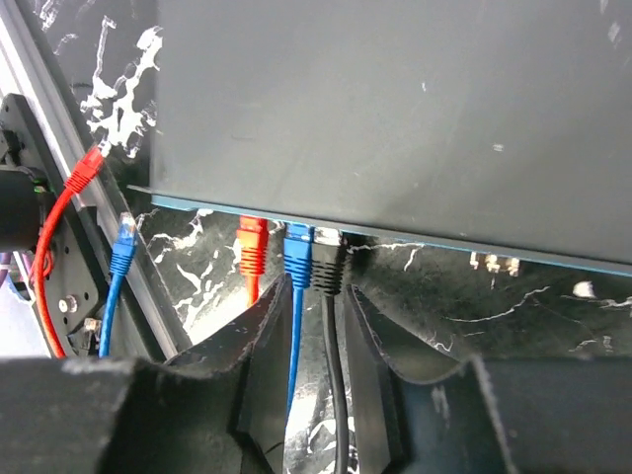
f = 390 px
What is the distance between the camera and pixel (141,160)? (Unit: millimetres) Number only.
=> 252
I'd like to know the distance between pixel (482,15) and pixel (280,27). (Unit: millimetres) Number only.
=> 68
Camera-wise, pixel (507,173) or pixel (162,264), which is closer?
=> pixel (507,173)
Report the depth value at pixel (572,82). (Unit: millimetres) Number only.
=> 96
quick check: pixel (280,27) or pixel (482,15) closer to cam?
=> pixel (482,15)
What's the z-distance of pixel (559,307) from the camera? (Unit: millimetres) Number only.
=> 138
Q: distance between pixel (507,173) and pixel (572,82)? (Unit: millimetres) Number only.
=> 26
